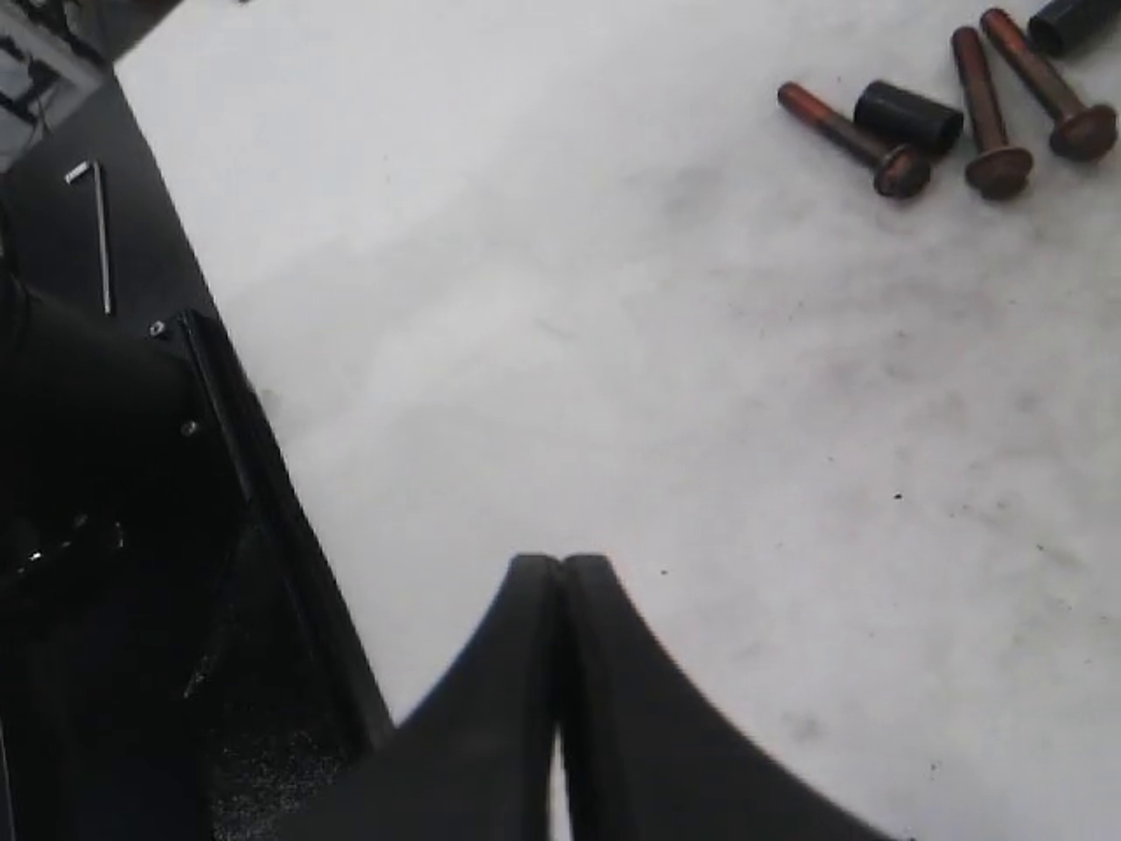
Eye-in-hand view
length of the sleeve = 0.038 m
